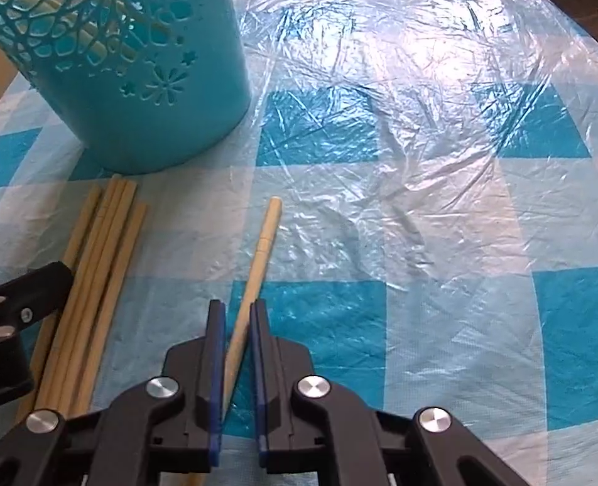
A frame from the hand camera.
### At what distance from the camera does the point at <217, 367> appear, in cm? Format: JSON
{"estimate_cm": 9.1}

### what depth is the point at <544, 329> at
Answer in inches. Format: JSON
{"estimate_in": 4.4}

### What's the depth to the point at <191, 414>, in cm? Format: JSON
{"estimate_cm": 7.5}

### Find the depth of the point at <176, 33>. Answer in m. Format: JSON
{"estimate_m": 0.128}

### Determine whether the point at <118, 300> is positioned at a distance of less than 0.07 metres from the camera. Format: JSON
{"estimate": false}

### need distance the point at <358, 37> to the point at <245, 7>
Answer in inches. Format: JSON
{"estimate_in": 4.2}

